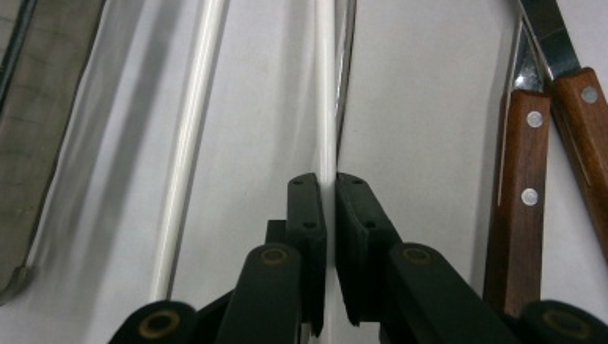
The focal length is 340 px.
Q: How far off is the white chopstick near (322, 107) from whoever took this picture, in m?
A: Its depth is about 0.118m.
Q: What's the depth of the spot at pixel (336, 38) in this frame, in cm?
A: 12.4cm.
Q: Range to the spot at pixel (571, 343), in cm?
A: 5.0cm.
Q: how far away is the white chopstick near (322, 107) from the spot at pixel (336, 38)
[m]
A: Somewhere around 0.027m.
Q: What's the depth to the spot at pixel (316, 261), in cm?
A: Close to 7.1cm.
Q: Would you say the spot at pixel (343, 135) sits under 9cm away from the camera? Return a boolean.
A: False
